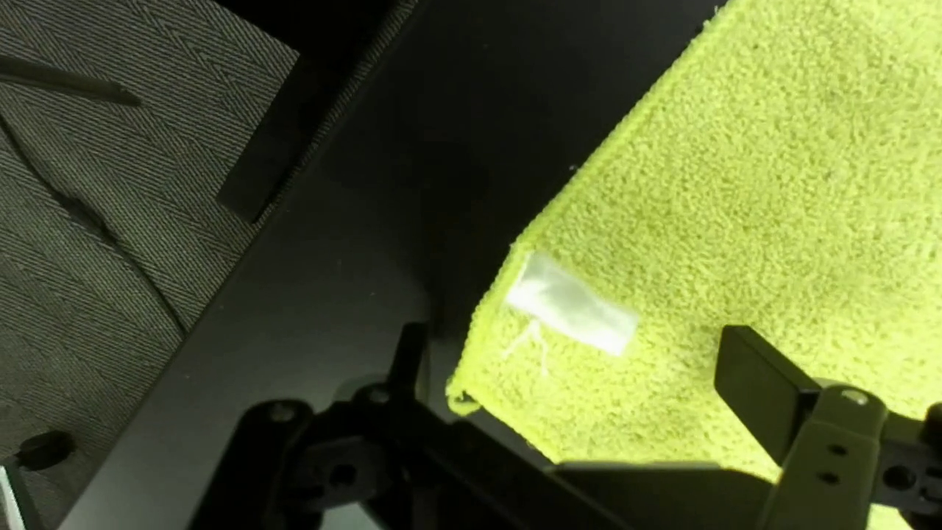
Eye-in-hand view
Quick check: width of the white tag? My estimate is 1.7 cm.
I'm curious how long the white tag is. That's around 3.9 cm.
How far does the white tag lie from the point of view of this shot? 16.2 cm.
